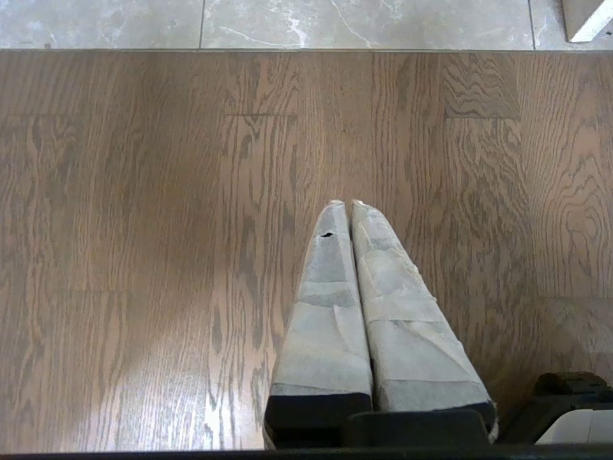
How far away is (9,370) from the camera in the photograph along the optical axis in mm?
651

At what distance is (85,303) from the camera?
2.198ft

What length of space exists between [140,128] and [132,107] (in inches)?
1.73

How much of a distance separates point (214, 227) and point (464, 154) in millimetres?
443

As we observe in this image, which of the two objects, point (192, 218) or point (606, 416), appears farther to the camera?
point (192, 218)

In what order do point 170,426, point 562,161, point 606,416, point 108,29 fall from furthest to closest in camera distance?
1. point 108,29
2. point 562,161
3. point 170,426
4. point 606,416

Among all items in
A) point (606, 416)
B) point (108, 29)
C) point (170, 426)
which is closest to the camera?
point (606, 416)

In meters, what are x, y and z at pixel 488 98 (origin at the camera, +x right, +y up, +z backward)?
(0.323, 0.234, -0.736)

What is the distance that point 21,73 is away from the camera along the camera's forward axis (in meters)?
0.770

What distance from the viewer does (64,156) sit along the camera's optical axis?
0.729 metres

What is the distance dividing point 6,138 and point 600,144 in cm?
104.3

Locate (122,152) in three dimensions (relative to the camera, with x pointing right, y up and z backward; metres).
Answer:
(-0.322, 0.135, -0.728)

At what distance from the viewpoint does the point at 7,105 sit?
0.756m

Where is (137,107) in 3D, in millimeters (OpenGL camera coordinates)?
(-303, 220, -748)

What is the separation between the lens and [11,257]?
0.691m

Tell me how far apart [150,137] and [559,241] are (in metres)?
0.716

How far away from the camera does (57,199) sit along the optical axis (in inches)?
28.01

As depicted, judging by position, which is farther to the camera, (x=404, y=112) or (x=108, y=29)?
(x=108, y=29)

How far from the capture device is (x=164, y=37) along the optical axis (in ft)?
2.567

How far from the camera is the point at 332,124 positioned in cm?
73.3

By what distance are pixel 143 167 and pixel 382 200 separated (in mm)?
412

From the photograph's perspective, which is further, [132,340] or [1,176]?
[1,176]

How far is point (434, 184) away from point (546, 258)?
0.710 feet
